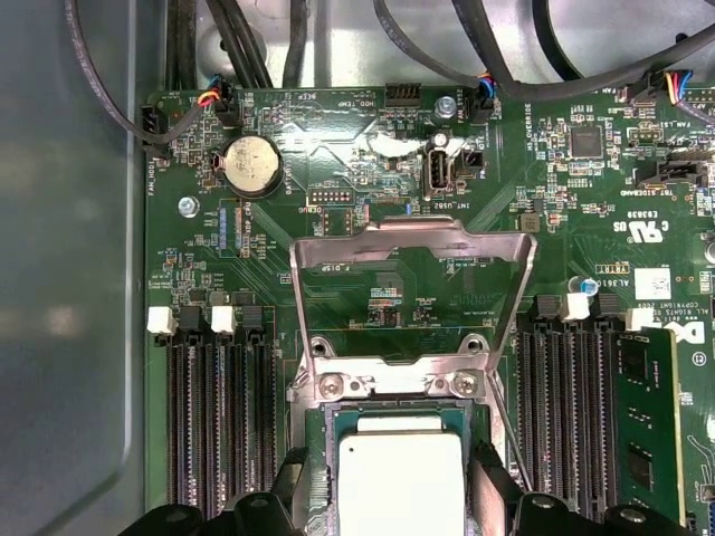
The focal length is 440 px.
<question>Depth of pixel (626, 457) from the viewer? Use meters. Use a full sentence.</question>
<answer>From where the picture was taken, pixel (626, 457) is about 0.147 m away.</answer>
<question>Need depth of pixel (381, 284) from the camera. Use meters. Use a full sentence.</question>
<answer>The z-distance from the camera to pixel (381, 284) is 0.160 m.</answer>
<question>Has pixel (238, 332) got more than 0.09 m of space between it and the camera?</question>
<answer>Yes.</answer>
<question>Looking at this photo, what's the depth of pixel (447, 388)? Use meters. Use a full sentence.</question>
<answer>The distance between the camera and pixel (447, 388) comes out to 0.152 m.</answer>
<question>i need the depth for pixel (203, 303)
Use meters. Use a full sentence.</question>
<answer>Pixel (203, 303) is at a depth of 0.159 m.</answer>
